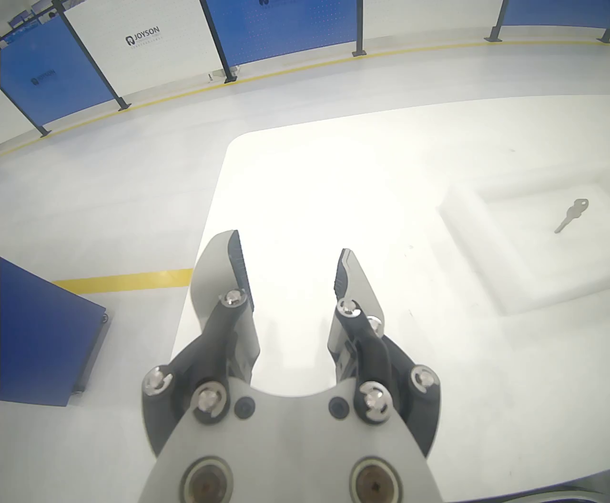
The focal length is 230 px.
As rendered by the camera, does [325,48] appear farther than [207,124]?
Yes

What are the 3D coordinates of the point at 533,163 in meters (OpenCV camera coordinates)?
(0.382, -0.142, 0.336)

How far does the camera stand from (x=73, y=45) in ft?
7.308

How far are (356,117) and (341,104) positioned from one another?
1694 mm

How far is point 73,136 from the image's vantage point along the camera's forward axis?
8.843ft

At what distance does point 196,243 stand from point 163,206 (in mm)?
486

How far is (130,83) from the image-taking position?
104.13 inches

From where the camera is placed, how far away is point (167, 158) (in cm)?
188.5

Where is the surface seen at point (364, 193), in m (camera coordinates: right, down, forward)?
(0.107, -0.091, 0.356)

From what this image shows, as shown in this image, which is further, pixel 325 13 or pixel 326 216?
pixel 325 13

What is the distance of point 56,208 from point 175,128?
1260 millimetres

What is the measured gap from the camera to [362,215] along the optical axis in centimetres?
33.3

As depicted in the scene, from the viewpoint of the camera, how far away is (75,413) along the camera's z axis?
2.864 ft

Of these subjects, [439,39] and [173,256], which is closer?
[173,256]

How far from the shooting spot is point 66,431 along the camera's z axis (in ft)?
2.722

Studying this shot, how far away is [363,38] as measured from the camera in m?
2.379

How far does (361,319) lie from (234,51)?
11.030 feet
